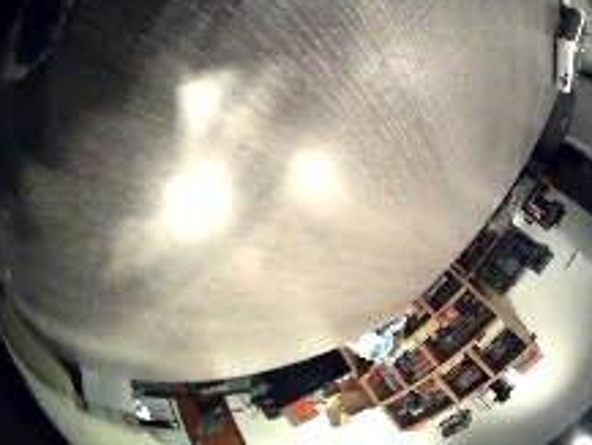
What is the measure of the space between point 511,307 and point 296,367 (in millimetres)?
2101

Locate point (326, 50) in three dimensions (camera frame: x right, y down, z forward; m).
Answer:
(0.008, -0.060, 0.056)

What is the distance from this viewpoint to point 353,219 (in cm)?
12.4

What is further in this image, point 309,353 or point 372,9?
point 309,353

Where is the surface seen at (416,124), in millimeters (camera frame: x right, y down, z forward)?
(65, -54, 91)

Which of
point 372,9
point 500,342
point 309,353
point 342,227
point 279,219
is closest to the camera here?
point 372,9

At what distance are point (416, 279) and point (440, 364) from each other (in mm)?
1822

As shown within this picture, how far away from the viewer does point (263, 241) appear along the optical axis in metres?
0.11

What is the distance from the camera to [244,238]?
0.10 metres

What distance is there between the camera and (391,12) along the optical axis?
48mm

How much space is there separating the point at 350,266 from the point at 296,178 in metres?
0.10

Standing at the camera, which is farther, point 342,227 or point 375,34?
point 342,227

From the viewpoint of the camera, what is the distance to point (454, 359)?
1223mm

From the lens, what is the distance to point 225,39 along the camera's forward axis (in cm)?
4.6

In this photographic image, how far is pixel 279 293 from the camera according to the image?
0.14m

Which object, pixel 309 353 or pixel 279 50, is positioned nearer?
pixel 279 50

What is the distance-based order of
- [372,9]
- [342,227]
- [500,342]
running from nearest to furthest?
[372,9]
[342,227]
[500,342]

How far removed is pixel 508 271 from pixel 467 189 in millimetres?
1845

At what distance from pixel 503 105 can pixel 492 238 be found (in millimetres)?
2022

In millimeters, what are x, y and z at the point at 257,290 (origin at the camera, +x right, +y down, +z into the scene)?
(-25, 44, 133)

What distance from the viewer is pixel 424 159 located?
0.11 meters

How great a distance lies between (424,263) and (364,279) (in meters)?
0.14

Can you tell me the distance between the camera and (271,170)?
0.270ft
